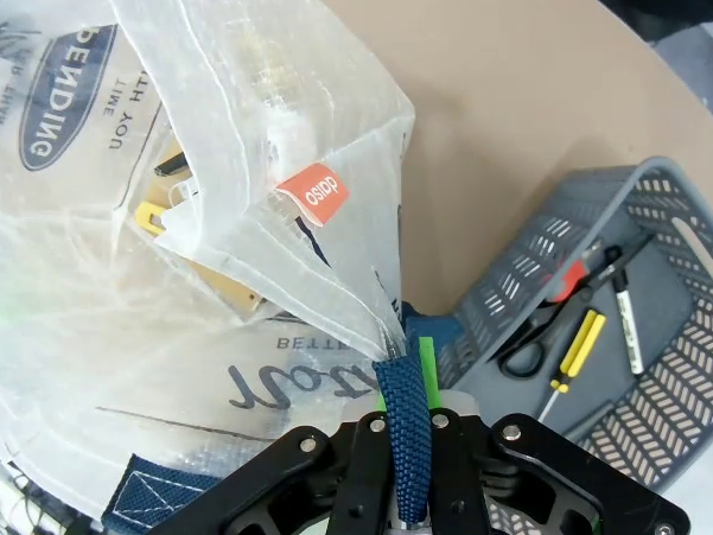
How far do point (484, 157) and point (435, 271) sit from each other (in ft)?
0.341

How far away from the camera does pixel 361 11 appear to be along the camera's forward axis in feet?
1.030

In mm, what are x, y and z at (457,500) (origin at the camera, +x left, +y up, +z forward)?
(-20, -46, 76)

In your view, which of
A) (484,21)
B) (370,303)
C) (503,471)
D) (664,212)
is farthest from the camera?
(484,21)

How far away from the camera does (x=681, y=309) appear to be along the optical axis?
347 millimetres

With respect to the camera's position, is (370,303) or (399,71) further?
(399,71)

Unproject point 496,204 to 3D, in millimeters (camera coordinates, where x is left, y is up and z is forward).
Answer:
(-116, 53, 344)

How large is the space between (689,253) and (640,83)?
16.1cm

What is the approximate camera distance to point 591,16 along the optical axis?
297 millimetres

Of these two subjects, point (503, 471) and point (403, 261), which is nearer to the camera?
point (503, 471)

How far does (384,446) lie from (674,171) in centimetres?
21.1

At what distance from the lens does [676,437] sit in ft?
0.879

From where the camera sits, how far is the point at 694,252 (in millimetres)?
259

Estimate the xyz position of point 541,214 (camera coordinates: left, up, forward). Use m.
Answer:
(-0.148, 0.043, 0.323)

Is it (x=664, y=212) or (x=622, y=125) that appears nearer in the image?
(x=664, y=212)

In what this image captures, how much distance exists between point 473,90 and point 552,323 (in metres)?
0.211

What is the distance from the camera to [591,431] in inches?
15.09

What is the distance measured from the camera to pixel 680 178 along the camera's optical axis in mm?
186

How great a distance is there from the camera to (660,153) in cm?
31.9

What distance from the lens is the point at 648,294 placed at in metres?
0.348

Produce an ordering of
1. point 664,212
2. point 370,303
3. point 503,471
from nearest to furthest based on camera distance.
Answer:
point 503,471, point 370,303, point 664,212

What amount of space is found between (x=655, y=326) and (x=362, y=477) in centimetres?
40.2

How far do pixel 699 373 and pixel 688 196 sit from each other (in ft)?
0.662
